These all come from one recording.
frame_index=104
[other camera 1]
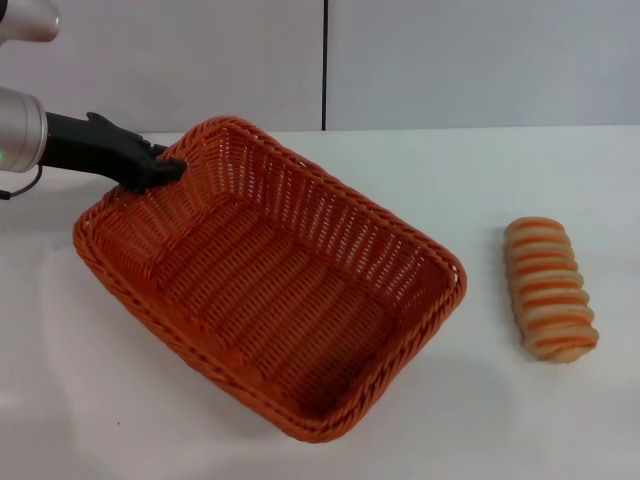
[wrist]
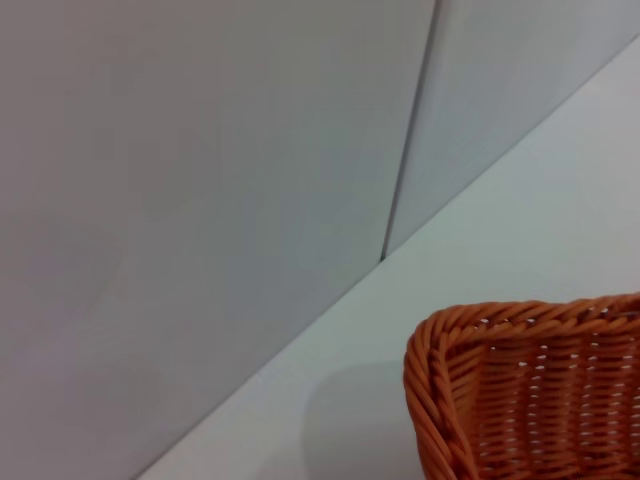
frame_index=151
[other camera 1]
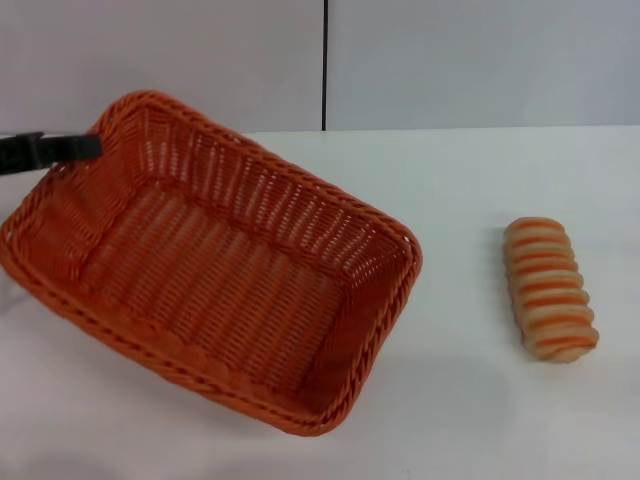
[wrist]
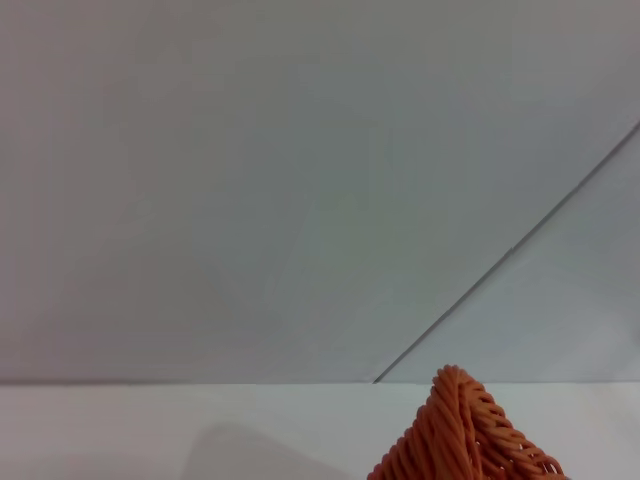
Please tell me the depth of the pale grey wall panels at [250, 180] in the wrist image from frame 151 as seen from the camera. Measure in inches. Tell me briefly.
About 10.2 inches.

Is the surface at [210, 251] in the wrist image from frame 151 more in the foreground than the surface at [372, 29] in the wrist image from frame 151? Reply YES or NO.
NO

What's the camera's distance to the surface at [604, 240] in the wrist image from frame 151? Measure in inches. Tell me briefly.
Approximately 17.2 inches.

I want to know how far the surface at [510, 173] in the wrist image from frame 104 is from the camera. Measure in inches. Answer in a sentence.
It's about 17.2 inches away.

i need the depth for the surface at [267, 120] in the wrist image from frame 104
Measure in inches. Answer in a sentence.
Its depth is about 8.3 inches.

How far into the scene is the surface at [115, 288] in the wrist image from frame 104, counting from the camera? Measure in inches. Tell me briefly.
Roughly 7.7 inches from the viewpoint.

